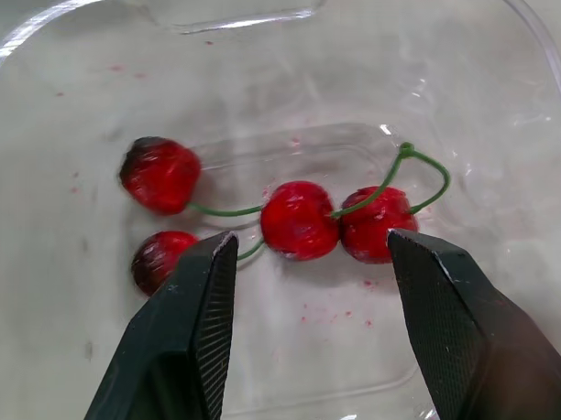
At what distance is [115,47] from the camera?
0.177 m

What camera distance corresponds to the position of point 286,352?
141mm

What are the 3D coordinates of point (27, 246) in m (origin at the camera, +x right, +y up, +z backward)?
(-0.111, -0.016, -0.156)

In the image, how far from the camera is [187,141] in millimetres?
165

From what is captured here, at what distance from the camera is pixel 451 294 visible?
0.067 m

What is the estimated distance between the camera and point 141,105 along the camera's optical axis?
0.170 metres

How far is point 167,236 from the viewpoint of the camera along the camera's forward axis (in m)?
0.139

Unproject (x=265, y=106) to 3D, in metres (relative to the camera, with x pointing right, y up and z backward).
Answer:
(-0.007, 0.048, -0.167)

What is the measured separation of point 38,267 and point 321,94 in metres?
0.147

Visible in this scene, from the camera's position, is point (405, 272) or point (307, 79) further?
point (307, 79)

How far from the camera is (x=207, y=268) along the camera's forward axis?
7.4cm

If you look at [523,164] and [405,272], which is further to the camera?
[523,164]

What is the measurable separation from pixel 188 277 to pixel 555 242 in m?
0.151

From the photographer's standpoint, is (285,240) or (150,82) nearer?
(285,240)

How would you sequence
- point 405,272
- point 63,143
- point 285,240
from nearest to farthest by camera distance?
1. point 405,272
2. point 285,240
3. point 63,143

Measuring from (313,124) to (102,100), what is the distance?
0.101 metres

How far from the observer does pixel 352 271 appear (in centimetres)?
14.6

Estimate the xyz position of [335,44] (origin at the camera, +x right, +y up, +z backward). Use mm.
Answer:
(27, 81, -174)

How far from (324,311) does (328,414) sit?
0.038 m

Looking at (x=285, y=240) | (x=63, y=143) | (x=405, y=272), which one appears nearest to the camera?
(x=405, y=272)

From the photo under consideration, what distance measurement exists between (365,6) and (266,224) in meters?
0.125

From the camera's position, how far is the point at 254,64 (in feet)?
0.568

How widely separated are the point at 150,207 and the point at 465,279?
0.377ft
